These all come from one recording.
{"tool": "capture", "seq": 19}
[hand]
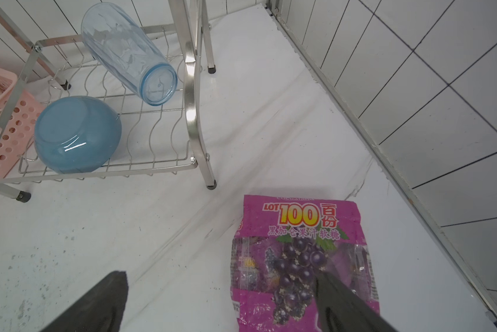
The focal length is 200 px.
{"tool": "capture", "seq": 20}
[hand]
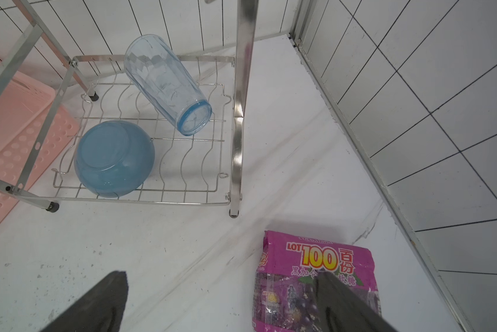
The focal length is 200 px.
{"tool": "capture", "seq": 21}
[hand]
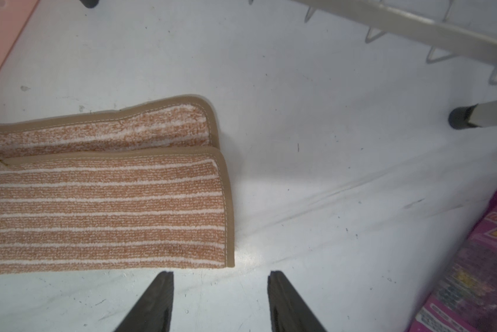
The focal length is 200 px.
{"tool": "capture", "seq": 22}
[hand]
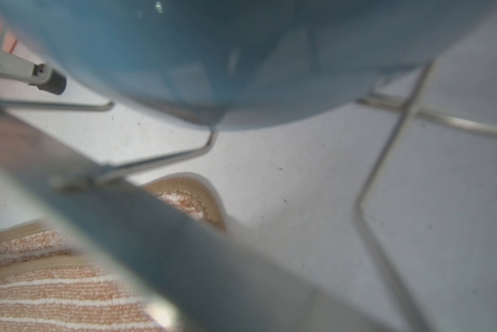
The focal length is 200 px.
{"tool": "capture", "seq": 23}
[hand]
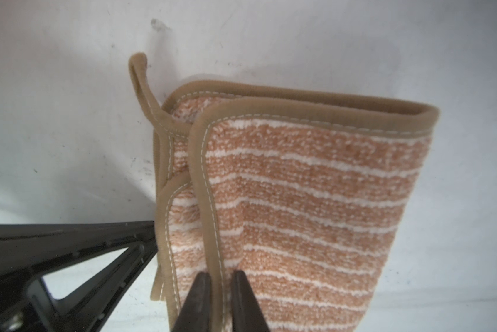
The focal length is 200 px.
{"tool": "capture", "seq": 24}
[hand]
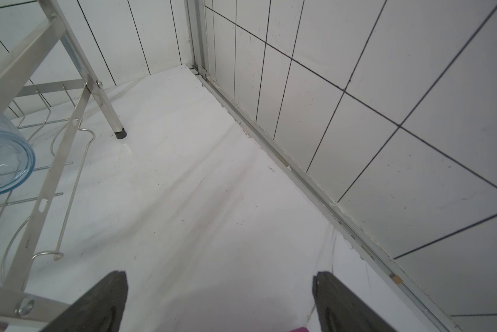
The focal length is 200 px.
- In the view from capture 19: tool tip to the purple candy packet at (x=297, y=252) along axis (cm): 8
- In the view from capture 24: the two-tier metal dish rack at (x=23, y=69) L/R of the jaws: left
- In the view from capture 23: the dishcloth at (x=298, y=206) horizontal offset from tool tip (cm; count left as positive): -3
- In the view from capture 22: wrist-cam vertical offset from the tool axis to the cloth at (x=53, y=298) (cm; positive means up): -4
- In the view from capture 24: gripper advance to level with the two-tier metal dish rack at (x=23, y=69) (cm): 9
